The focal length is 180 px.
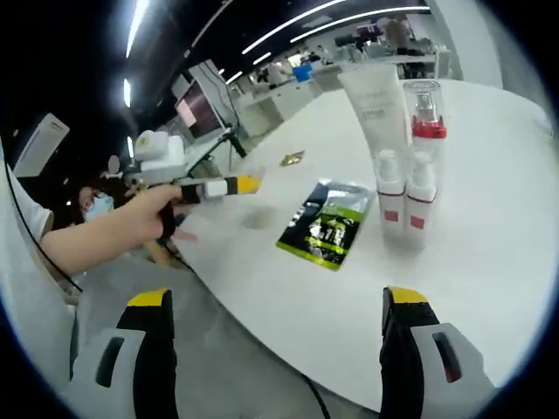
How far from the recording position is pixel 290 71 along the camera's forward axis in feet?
13.634

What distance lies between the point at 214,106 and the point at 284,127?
0.320 metres

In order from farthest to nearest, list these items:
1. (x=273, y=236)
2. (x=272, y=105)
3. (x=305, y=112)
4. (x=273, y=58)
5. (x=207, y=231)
(x=273, y=58), (x=272, y=105), (x=305, y=112), (x=207, y=231), (x=273, y=236)

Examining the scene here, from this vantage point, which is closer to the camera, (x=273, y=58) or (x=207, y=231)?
(x=207, y=231)

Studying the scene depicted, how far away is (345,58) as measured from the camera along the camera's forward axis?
3548 millimetres

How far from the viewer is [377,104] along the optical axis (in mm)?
136

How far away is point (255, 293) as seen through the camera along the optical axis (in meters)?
0.248

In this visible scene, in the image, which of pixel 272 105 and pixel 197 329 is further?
pixel 272 105

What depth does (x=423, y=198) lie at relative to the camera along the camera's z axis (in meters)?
0.122

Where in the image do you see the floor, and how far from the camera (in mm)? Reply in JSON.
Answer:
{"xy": [244, 367], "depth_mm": 174}

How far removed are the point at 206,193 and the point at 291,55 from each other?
5787 millimetres

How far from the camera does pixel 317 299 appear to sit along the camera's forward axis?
19.8cm

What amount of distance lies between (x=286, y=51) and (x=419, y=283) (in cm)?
595.7

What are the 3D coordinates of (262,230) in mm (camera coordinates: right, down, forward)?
(-27, 37, 343)

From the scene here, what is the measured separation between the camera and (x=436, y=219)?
0.176 meters

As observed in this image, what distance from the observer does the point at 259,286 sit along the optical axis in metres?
0.253

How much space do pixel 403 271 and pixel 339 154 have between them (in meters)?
0.306

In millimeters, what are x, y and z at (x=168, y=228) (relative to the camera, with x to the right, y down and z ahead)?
(-161, 27, 241)
